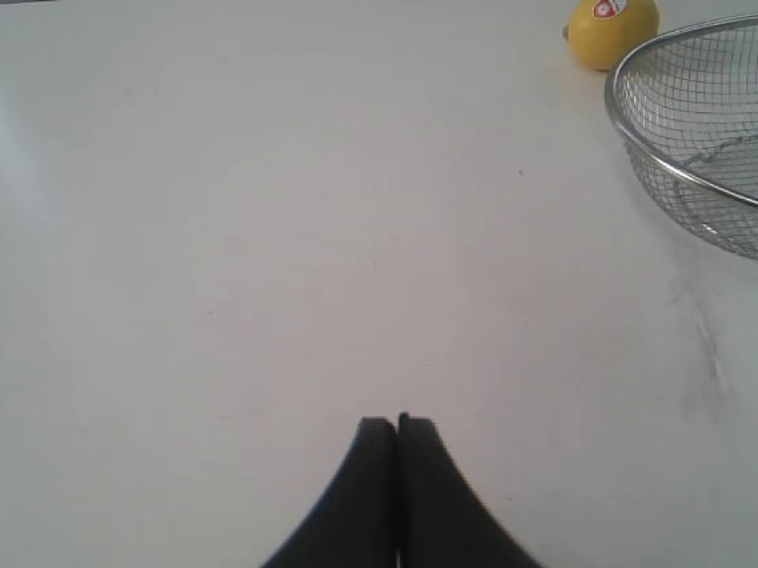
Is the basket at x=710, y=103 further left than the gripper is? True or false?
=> False.
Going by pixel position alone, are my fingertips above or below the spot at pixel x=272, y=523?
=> The fingertips appear above the spot at pixel x=272, y=523 in the photo.
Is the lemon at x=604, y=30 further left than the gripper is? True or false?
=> False.
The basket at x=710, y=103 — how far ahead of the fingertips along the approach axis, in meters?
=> The basket at x=710, y=103 is 0.307 m ahead.
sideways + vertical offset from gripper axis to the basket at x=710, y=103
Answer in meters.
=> You'd move 0.191 m to the right and 0.038 m up.
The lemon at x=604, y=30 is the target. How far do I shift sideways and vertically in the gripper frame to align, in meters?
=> The alignment correction needed for the lemon at x=604, y=30 in the gripper's own frame is 0.148 m to the right and 0.080 m up.
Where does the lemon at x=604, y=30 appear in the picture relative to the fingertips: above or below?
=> In the picture, the lemon at x=604, y=30 is above the fingertips.
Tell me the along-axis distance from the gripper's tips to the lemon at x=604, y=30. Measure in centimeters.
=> Around 39.0 cm to go.
